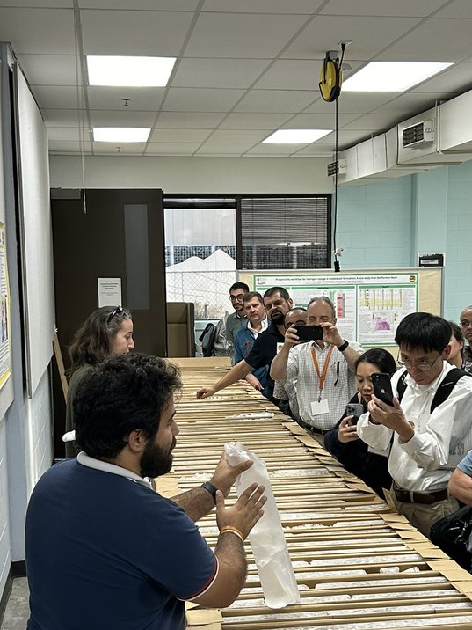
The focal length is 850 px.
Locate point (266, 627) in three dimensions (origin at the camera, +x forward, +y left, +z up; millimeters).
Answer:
(2094, -77, -793)

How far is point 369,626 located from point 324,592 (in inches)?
10.7

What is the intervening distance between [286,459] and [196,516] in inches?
63.3

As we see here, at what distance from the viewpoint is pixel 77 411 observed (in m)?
1.85

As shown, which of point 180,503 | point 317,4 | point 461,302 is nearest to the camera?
point 180,503

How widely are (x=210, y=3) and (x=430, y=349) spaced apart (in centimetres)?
247

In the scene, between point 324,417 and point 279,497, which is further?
point 324,417

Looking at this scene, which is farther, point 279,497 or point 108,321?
point 108,321

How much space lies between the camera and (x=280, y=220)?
12.2m

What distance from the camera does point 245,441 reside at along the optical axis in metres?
4.29

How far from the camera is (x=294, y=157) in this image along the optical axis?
38.9 feet

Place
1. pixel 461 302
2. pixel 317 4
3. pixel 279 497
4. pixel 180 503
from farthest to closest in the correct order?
pixel 461 302, pixel 317 4, pixel 279 497, pixel 180 503

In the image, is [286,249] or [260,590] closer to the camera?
[260,590]

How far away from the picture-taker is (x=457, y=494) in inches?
116

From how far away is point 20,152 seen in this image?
548 centimetres

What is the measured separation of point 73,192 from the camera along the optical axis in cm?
848

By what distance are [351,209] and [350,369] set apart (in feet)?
23.6

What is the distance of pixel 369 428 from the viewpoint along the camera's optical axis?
3.56 metres

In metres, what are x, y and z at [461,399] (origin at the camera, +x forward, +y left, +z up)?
(3.29, -0.88, -0.33)

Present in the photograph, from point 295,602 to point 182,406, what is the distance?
3234 millimetres

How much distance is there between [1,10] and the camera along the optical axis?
4.82 metres

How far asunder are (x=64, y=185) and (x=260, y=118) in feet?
12.7

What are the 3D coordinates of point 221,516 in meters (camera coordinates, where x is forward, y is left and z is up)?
(2.12, 0.04, -0.51)
